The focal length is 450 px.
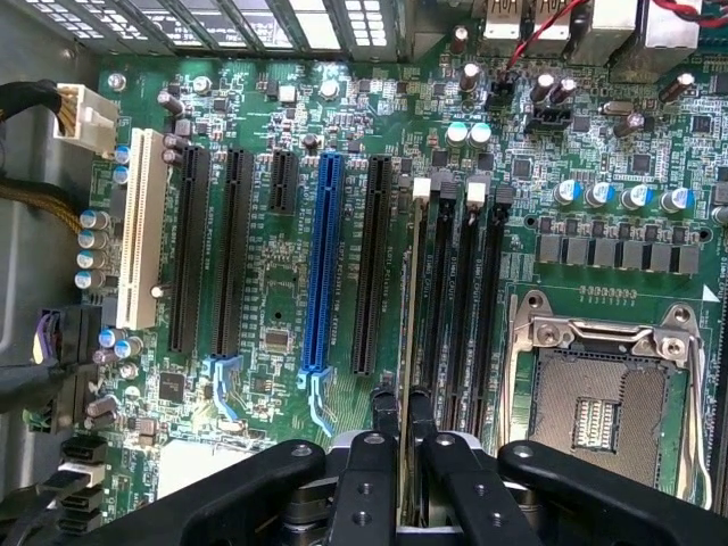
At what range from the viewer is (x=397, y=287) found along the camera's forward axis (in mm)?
189

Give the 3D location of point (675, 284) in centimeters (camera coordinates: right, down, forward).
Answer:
(12.3, 0.3, 17.5)

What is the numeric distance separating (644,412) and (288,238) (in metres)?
0.16

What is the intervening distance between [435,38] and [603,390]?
0.16 metres

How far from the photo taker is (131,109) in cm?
20.3

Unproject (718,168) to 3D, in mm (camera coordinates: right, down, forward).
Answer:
(139, -43, 173)

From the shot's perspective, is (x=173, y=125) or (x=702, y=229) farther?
(x=173, y=125)

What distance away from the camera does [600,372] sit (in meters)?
0.18

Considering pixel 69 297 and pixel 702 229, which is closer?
pixel 702 229

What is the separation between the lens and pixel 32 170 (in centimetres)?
18.5

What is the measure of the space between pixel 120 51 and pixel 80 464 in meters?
0.19

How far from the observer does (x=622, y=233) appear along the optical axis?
0.581 ft

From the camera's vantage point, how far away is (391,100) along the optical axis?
0.621 ft

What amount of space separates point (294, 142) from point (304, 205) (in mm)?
28

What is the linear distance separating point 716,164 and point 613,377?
9.2cm

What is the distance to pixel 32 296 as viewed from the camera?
0.618 ft

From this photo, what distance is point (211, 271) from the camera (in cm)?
19.9

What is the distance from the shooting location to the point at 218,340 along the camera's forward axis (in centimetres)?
19.1

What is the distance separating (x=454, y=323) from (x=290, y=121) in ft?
0.37

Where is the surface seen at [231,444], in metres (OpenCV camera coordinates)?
(-0.059, 0.074, 0.198)
